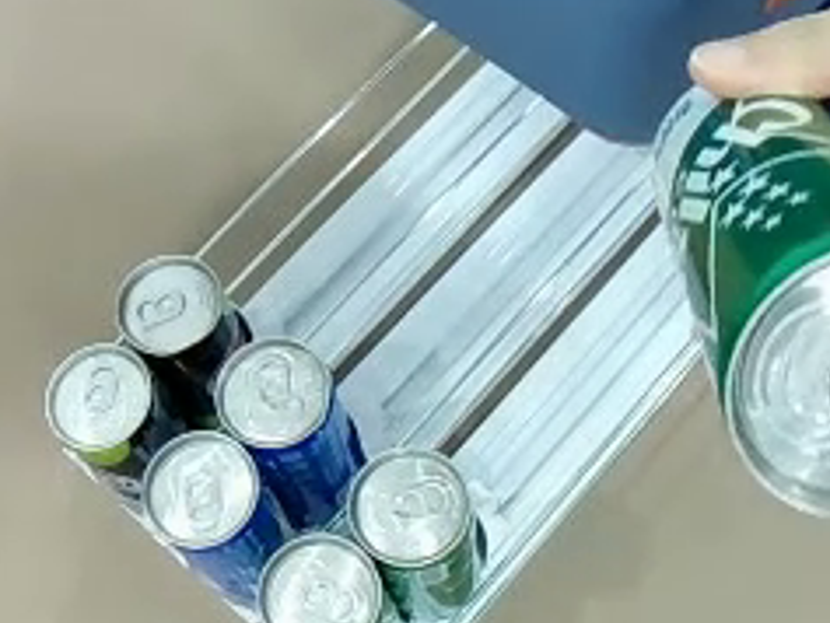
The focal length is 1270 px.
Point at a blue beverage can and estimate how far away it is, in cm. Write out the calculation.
Location: (285, 418)
Edge pixels: (253, 456), (337, 399)
Apparent size = sqrt((337 - 253)^2 + (456 - 399)^2) = 102 px
True size ≈ 4.4 cm
Distance from the camera = focal length * true size / apparent size = 1270 * 4.4 / 102 = 54.8 cm
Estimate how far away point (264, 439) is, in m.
0.533
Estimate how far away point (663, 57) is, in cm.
41.8
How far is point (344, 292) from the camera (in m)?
0.709
